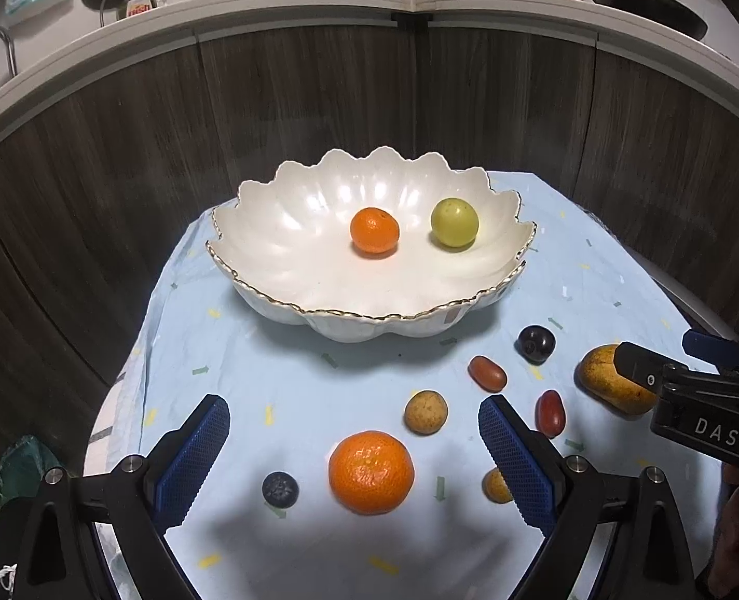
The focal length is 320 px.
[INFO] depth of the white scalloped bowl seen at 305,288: 10.7 inches
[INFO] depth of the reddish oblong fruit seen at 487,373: 7.9 inches
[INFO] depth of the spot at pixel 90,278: 14.4 inches
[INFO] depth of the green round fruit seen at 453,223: 11.2 inches
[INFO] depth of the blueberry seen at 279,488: 5.9 inches
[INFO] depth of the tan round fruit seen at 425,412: 6.8 inches
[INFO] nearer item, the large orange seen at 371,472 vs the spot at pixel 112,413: The large orange seen at 371,472
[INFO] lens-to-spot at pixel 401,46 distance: 19.9 inches
